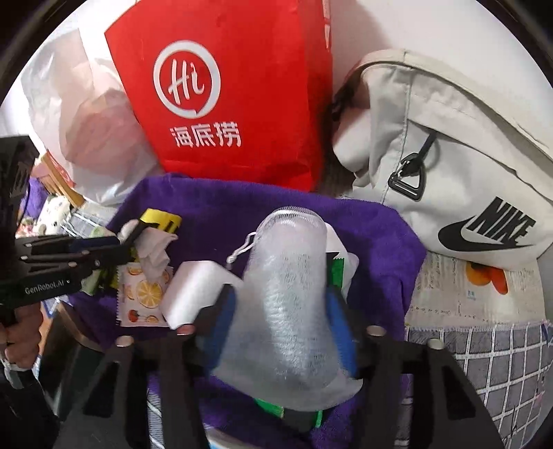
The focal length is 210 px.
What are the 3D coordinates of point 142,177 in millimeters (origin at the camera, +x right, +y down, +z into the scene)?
(-215, -90, 271)

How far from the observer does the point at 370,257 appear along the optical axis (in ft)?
0.566

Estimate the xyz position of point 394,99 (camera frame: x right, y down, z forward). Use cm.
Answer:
(9.0, -10.7, 12.5)

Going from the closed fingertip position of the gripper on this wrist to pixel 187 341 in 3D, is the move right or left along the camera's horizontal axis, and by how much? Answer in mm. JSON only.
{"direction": "left", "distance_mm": 37}

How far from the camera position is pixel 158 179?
0.816ft

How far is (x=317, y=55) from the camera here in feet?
0.427

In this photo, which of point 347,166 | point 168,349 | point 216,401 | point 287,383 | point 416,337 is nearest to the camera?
point 168,349

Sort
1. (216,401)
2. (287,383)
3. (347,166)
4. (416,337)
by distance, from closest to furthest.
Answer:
(287,383) → (216,401) → (416,337) → (347,166)

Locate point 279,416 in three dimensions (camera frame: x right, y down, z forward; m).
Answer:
(-0.001, 0.127, 0.109)

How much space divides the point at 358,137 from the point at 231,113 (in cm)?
11.9

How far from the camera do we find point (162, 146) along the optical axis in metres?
0.231

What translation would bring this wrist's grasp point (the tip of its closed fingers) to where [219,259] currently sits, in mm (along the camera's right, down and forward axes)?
(-62, -13, 77)

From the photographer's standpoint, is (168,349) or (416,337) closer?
(168,349)

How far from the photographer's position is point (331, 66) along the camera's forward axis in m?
0.172

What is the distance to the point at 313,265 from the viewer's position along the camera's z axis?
0.118 meters

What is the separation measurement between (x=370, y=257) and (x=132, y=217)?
291 mm

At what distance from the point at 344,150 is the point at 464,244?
15.3 centimetres

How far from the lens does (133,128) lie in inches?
9.31

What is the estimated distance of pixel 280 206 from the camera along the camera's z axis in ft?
0.686

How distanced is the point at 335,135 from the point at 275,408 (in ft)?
0.795

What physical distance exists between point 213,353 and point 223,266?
0.444ft

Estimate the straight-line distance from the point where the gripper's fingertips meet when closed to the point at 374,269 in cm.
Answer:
8.5

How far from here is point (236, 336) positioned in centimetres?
10.5

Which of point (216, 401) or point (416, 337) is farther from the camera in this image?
point (416, 337)

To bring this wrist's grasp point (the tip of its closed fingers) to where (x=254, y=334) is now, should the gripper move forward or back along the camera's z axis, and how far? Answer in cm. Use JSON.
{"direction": "back", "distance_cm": 2.6}

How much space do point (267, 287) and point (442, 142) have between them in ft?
0.551

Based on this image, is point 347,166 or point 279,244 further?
point 347,166
